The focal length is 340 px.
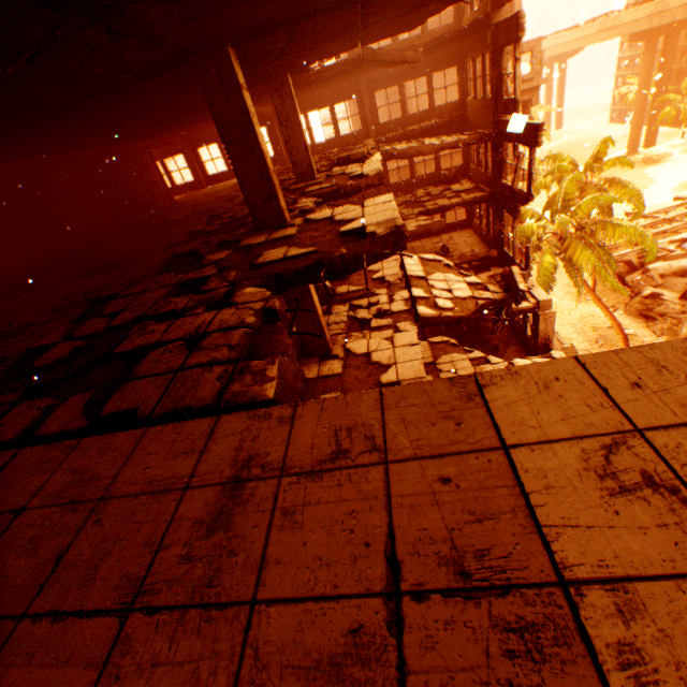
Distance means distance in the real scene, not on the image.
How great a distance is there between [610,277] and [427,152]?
11805mm

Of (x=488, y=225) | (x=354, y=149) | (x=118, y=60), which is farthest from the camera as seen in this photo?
(x=488, y=225)

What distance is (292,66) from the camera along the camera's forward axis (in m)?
8.48

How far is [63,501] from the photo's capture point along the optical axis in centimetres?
205

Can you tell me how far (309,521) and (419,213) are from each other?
16.3 m

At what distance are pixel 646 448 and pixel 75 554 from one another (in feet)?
8.84

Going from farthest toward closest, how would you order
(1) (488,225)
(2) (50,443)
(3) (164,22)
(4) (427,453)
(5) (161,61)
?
(1) (488,225) → (5) (161,61) → (3) (164,22) → (2) (50,443) → (4) (427,453)

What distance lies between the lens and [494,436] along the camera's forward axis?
166 cm

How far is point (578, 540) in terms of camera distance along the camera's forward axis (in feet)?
4.03

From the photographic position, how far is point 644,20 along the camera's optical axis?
47.9 metres

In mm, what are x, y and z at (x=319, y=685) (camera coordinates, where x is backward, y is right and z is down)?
(-1089, -77, 1084)

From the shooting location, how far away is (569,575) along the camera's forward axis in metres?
1.15

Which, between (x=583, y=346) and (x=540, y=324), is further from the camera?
(x=583, y=346)

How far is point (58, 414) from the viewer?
2893 millimetres

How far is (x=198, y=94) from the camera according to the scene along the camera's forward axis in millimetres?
8062

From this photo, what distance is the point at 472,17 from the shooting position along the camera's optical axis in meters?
14.1

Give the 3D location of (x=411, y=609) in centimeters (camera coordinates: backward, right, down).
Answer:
(-119, 24, 92)

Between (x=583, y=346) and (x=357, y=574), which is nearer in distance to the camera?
(x=357, y=574)

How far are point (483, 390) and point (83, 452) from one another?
8.81 feet

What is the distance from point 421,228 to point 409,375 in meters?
9.14

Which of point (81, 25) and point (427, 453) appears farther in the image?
point (81, 25)

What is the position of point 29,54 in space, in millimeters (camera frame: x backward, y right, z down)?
(-3264, -2983, -2749)

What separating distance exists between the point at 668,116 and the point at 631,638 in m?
77.8
